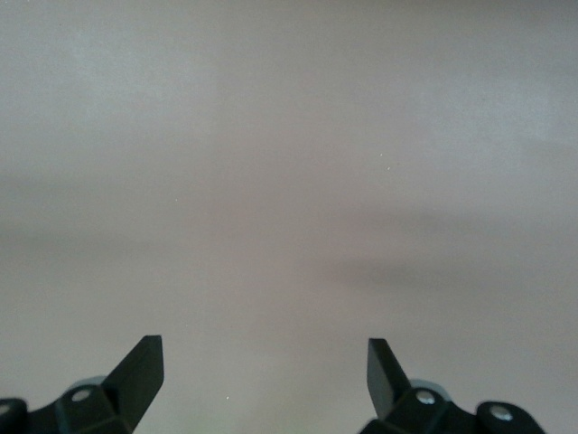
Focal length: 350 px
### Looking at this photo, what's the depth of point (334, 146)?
51.4cm.

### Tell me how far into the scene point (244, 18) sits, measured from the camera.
47.1cm.

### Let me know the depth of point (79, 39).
47.5cm.

